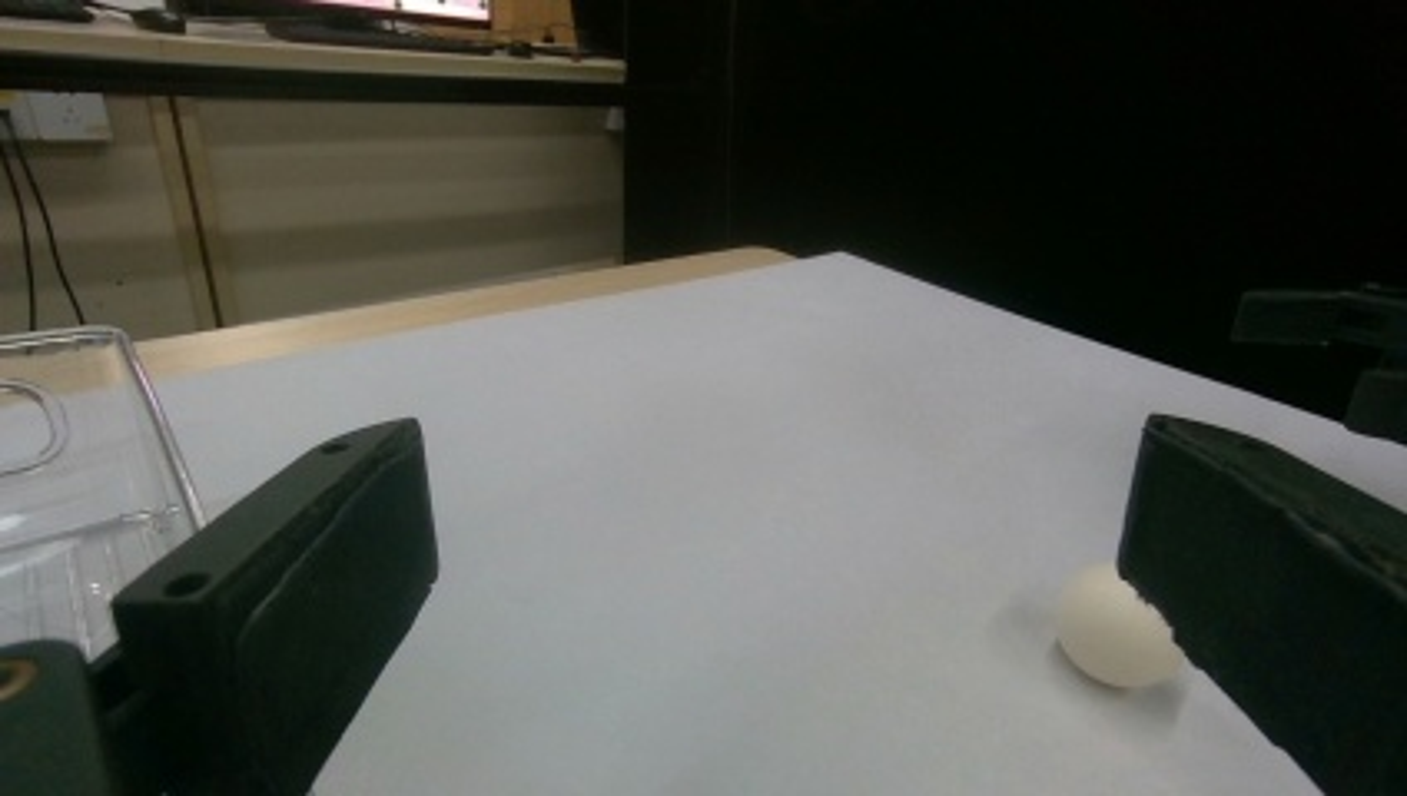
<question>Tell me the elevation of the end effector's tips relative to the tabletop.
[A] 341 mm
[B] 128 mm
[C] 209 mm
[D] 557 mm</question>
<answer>[B]</answer>
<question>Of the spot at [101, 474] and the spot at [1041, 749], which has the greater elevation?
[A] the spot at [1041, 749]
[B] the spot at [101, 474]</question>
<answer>[B]</answer>
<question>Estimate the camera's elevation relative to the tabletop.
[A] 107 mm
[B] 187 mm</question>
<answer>[B]</answer>
